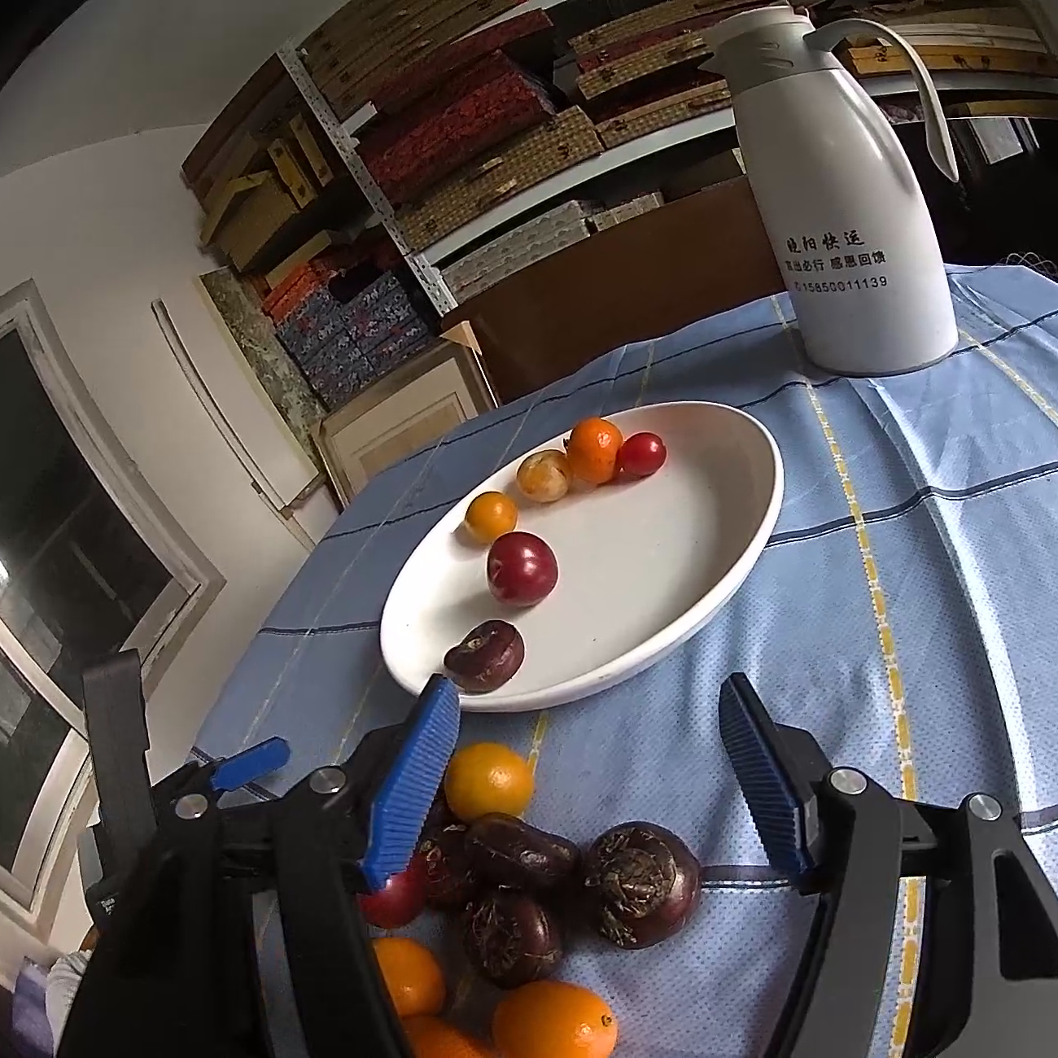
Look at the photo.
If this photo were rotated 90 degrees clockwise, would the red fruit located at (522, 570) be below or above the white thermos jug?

Above.

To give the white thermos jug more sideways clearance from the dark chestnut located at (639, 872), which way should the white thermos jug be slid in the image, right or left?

Right.

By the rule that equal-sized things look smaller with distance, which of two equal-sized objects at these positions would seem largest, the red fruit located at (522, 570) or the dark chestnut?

The dark chestnut.

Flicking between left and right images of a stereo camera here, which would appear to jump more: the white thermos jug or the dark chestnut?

The dark chestnut.

